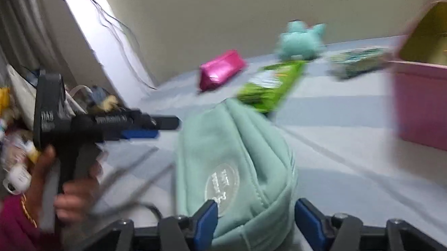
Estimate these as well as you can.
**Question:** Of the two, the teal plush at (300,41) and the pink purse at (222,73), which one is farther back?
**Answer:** The pink purse is the more distant one.

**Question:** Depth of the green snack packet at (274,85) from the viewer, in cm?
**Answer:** Looks like 38.1 centimetres.

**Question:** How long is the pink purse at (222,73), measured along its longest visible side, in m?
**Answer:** Estimated 0.111 metres.

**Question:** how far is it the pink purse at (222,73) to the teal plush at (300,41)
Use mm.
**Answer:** Just about 176 millimetres.

